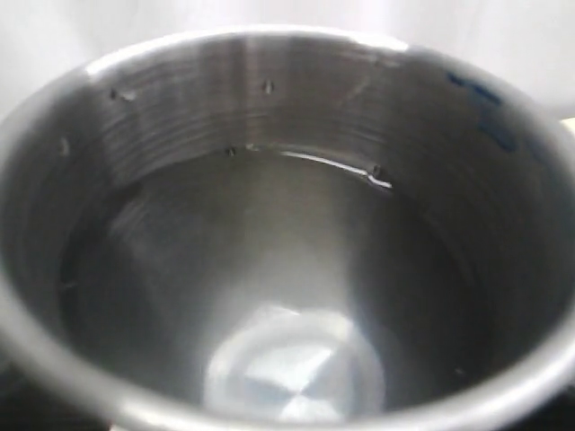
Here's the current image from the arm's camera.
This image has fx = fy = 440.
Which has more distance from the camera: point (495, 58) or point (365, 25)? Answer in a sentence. In this photo, of point (365, 25) and point (495, 58), the more distant one is point (495, 58).
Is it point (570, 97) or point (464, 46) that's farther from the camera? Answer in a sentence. For point (570, 97) versus point (464, 46), the deeper object is point (570, 97).
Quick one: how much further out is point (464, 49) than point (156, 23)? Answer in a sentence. Point (464, 49) is more remote from the camera than point (156, 23) by 11.9 centimeters.
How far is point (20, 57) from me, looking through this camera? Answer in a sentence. The camera is separated from point (20, 57) by 32.2 centimeters.
